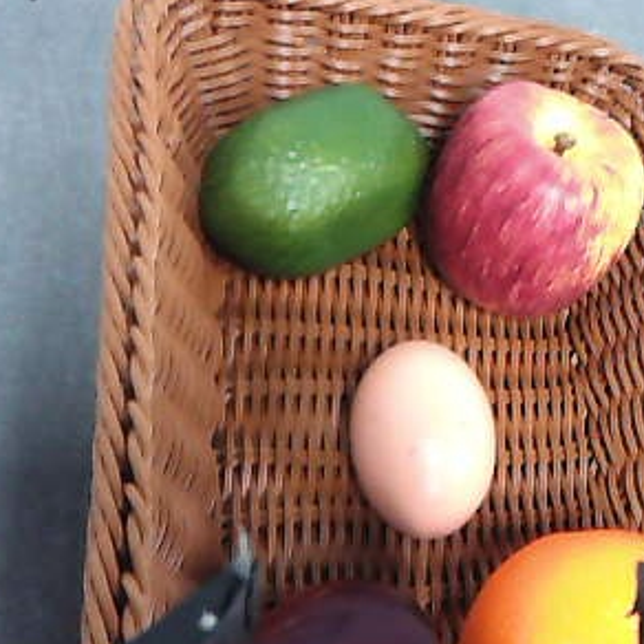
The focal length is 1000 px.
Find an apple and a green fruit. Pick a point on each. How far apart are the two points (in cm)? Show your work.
Apple: at (534, 201), depth ≈ 31.1 cm
Green fruit: at (314, 179), depth ≈ 30.2 cm
Gap across the image ≈ 6.7 cm
Depth gap = 31.1 - 30.2 = 0.9 cm
Straight-line distance = √(gap across the image² + depth gap²) = √(6.7² + 0.9²) = 6.8 cm
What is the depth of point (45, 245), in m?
0.33
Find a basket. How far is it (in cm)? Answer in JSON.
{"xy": [629, 404], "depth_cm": 34.5}
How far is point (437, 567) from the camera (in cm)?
31.1
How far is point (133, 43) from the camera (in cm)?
30.3
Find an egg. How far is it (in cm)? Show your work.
Pixel: (422, 417)
Edge pixels: (423, 342), (423, 537)
Apparent size = 537 - 342 = 195 px
Real size ≈ 5.9 cm
Depth = focal length · real size / apparent size = 1000 · 5.9 / 195 = 30.3 cm
